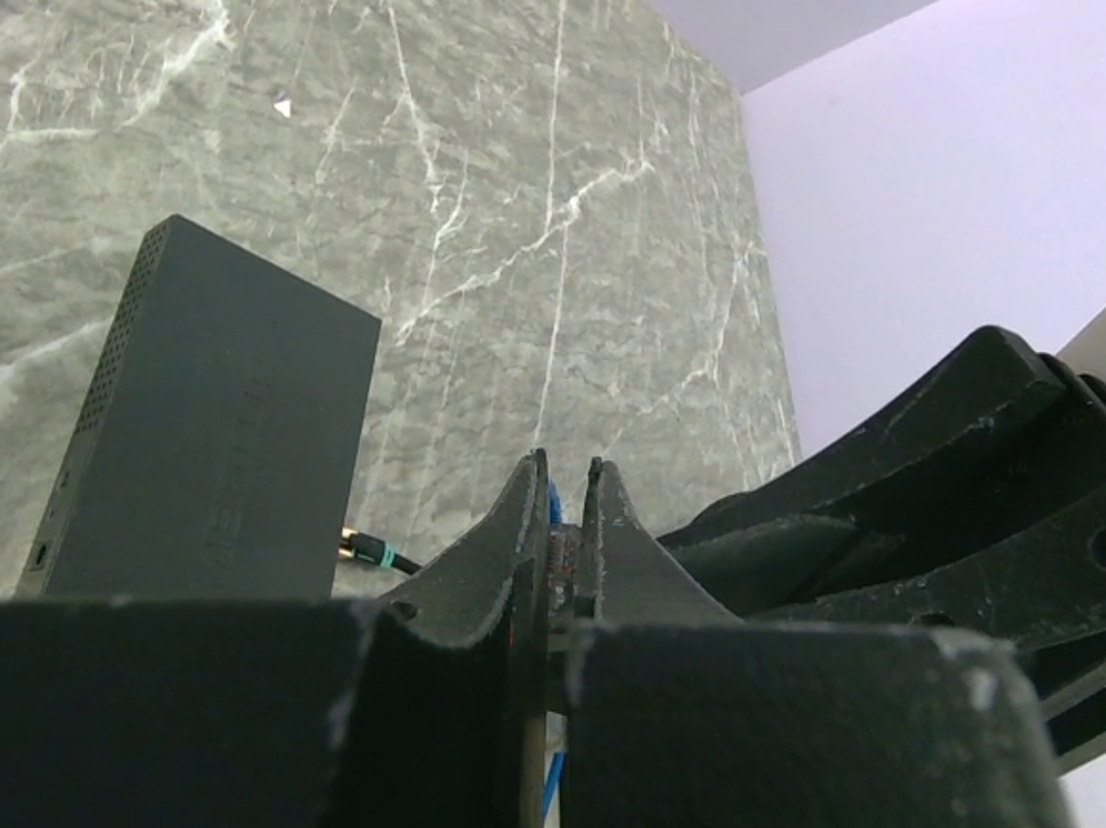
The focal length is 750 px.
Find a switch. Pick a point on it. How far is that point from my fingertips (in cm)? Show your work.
Where the fingertips would meet: pixel (576, 474), depth ~ 14.9 cm
Switch: pixel (210, 438), depth ~ 27.4 cm
Forward = object depth - fingertip depth = 27.4 - 14.9 = 12.5 cm
Right of the fingertips ~ -14.1 cm
Down from the fingertips ~ 0.2 cm
Straight-line distance = sqrt(forward**2 + right**2 + down**2) = sqrt(12.5**2 + (-14.1)**2 + 0.2**2) = 18.8 cm
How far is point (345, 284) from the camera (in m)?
0.370
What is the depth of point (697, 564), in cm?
16.4
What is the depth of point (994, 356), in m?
0.156
